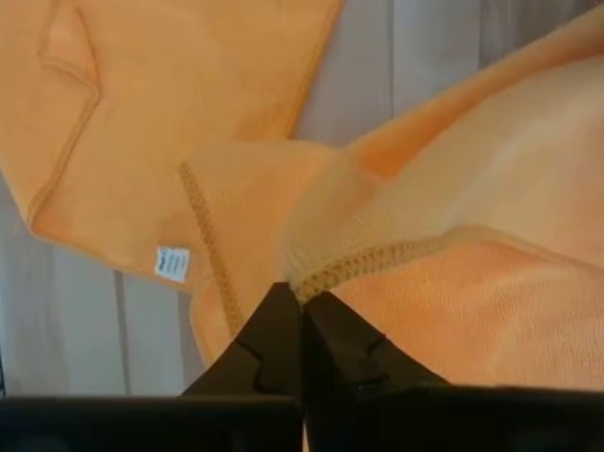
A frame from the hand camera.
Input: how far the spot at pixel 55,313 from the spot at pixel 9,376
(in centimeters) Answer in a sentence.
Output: That's roughly 6.7 cm.
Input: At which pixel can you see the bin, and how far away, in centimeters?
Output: I can't see the bin here.
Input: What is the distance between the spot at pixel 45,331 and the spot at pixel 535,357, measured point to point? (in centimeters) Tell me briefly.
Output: roughly 30.9 cm
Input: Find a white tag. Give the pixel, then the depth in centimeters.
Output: 169,264, 29.1 cm
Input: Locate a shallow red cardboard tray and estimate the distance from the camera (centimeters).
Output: I'd need a view that shows the shallow red cardboard tray, and this one doesn't.
